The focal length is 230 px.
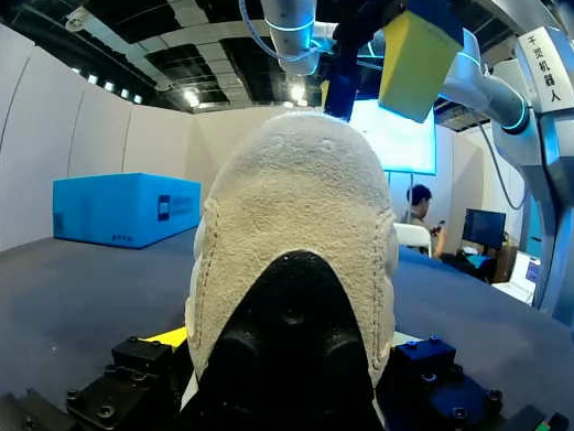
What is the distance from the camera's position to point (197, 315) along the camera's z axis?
65 mm

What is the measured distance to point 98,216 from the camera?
1.164ft

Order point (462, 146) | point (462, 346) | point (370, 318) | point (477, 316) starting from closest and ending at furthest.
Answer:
1. point (370, 318)
2. point (462, 346)
3. point (477, 316)
4. point (462, 146)

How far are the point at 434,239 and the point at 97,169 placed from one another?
3127mm

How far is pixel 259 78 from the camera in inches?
201.72

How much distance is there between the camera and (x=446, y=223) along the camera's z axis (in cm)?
208.4

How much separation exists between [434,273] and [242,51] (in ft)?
17.46

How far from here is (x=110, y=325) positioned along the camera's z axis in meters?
0.13

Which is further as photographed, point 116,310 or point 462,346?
point 116,310

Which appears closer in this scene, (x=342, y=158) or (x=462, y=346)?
(x=342, y=158)

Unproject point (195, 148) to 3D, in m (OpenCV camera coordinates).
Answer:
(-1.114, -0.847, 2.636)

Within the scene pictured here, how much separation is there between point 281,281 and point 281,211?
0.070ft

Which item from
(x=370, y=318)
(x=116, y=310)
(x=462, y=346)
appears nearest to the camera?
(x=370, y=318)

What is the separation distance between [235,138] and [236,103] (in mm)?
3858

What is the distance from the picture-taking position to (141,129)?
2.12 metres

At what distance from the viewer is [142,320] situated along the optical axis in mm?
153

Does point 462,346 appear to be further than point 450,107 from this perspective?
No

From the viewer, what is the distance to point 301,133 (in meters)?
0.08

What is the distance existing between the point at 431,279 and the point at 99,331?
44.2 centimetres

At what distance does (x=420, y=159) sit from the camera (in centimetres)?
154.4

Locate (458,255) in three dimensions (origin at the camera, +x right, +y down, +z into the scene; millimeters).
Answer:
(1792, 362, 1919)

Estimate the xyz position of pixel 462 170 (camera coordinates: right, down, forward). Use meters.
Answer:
(1.998, -0.576, 2.087)

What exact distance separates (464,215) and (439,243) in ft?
2.98
